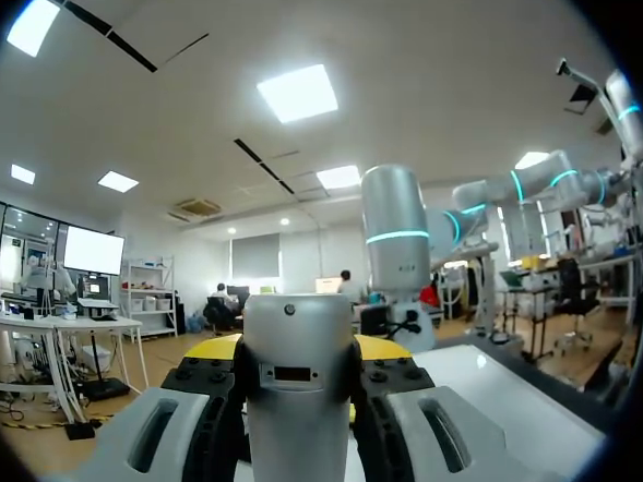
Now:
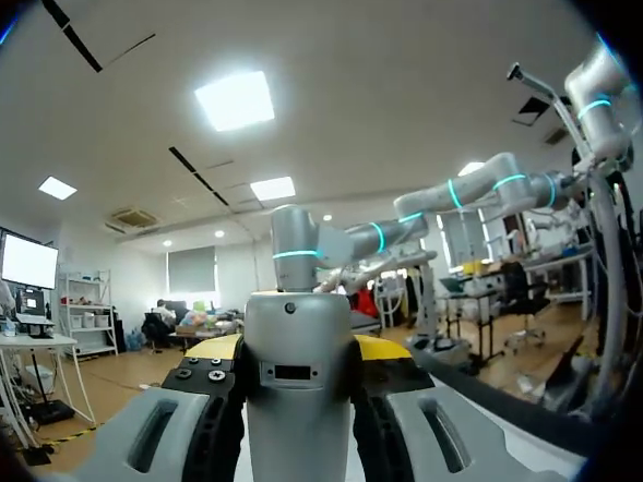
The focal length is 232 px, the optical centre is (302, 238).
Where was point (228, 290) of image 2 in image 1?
[292, 276]
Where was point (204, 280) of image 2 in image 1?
[268, 266]
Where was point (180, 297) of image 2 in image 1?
[243, 282]
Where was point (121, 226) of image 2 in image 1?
[185, 215]
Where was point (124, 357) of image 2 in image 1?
[183, 338]
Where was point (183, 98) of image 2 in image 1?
[244, 93]
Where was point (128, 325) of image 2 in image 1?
[189, 308]
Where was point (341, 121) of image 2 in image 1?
[402, 110]
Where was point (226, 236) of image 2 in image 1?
[291, 223]
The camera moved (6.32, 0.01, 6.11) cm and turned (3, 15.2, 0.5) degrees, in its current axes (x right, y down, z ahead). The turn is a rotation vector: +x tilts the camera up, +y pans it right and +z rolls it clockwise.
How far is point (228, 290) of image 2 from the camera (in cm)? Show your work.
Match in image 1: (292, 276)
Lens distortion: small
Without the rotation = (292, 276) rotated by (-3, -15.2, -0.5) degrees = (228, 291)
Parallax in y = 291 − 290 = 1 px, too small to triangulate
Depth ≈ 478.6 cm
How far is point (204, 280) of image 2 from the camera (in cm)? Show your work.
Match in image 1: (268, 266)
Lens distortion: too large to triangulate
Depth ≈ 481.4 cm
